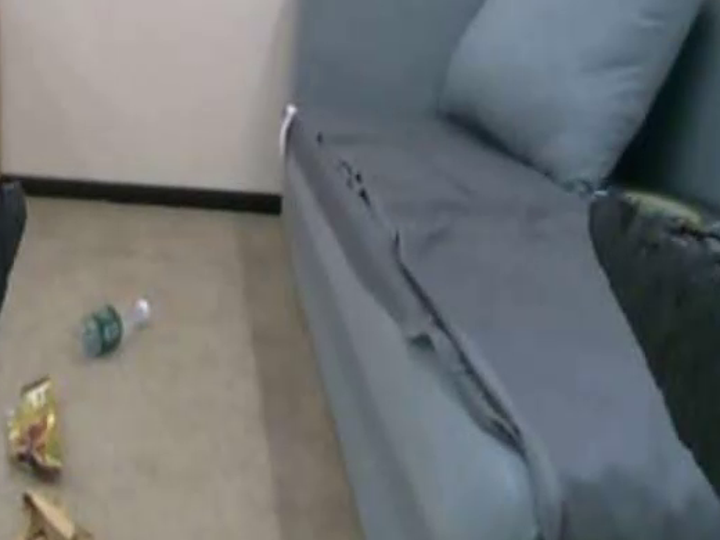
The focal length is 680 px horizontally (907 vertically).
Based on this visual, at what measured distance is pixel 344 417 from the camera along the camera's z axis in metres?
1.029

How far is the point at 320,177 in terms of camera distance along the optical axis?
121.9cm

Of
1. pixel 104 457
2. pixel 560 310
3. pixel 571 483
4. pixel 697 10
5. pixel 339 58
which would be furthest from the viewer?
pixel 339 58

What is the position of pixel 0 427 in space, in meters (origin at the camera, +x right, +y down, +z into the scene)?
(-0.556, 0.186, 0.978)

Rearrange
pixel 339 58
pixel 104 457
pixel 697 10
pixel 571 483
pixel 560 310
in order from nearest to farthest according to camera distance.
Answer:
pixel 571 483, pixel 560 310, pixel 104 457, pixel 697 10, pixel 339 58

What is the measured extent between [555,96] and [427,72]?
54.2 centimetres

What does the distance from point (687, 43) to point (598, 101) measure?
204 mm

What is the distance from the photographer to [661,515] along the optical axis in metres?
0.537

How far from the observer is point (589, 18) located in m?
1.303

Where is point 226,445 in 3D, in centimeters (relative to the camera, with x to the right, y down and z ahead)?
(-21.4, 20.8, 105.9)

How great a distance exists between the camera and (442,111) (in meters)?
1.779

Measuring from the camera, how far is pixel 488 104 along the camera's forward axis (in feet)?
4.975

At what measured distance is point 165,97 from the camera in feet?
6.004

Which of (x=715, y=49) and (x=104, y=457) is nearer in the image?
(x=104, y=457)

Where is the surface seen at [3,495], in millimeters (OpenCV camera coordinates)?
(-489, 235, 870)

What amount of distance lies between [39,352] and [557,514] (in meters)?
0.973

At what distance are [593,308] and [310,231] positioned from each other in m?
0.580

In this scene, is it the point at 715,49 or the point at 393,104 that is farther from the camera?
the point at 393,104

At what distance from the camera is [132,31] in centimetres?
176.5

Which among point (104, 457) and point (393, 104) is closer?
point (104, 457)

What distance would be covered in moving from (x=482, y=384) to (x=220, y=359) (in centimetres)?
74.6

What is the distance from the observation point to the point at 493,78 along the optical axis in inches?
58.94

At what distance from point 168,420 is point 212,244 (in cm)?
69.6
